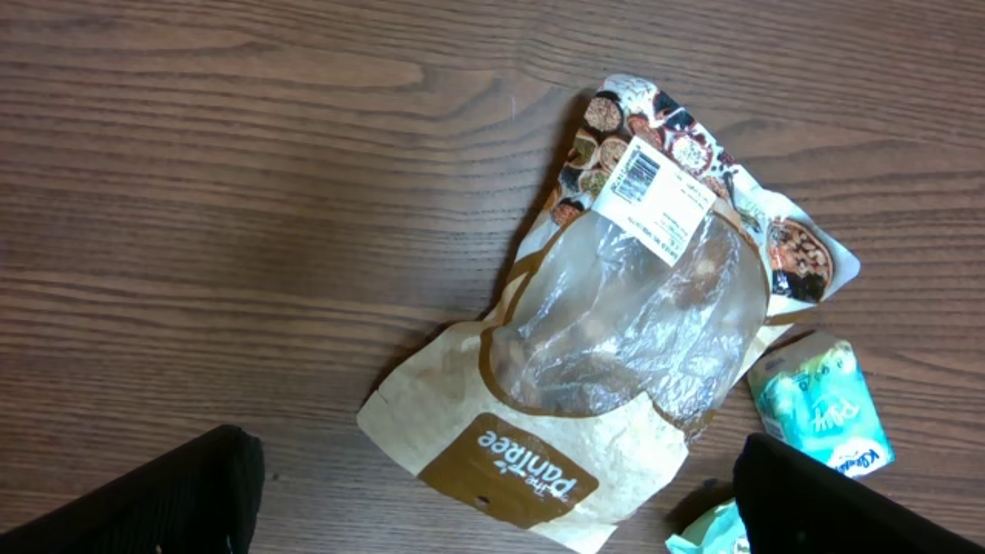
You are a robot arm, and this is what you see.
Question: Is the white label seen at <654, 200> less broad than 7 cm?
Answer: Yes.

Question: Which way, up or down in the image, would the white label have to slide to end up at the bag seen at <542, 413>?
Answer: Down.

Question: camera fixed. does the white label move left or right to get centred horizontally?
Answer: Left.

